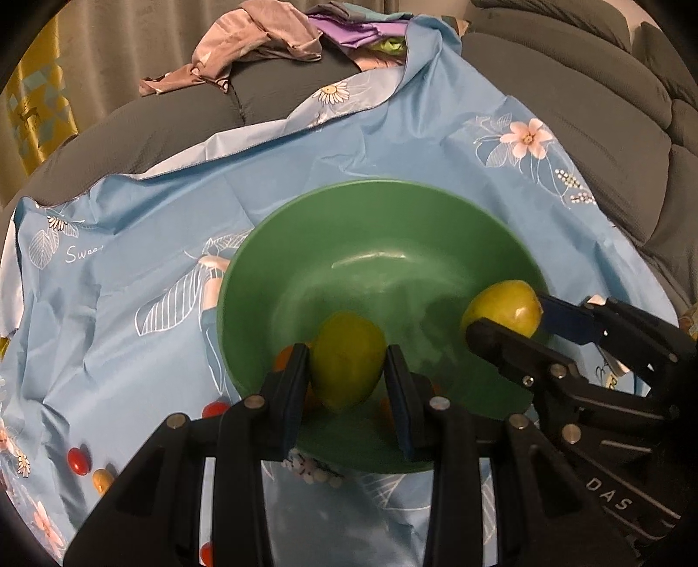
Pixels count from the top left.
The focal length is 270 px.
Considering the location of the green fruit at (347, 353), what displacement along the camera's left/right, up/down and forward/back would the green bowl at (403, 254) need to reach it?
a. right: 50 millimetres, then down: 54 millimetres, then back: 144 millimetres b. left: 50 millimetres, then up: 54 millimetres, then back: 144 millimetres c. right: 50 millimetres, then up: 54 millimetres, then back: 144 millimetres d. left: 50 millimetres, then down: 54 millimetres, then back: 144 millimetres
d
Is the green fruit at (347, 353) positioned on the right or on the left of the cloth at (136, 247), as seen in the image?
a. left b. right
b
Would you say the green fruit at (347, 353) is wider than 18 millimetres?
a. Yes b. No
a
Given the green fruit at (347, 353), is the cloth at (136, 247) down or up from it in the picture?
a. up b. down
a
